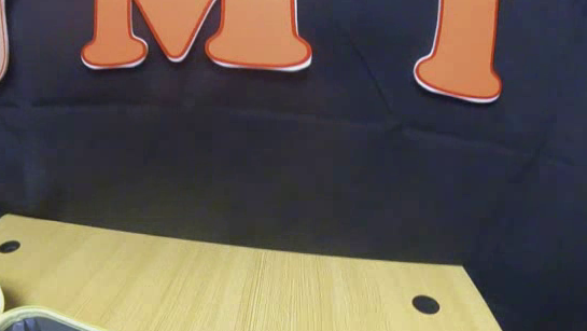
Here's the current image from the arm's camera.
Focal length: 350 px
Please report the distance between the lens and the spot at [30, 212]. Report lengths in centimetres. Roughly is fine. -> 62 centimetres
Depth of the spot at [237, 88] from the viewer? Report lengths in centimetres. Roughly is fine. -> 51 centimetres
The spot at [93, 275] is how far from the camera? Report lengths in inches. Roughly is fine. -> 19 inches
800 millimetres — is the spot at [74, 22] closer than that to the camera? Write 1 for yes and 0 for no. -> 1
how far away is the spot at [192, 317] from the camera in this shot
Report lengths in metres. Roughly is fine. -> 0.44 metres
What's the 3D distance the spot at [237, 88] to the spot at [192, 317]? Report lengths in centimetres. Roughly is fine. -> 39 centimetres
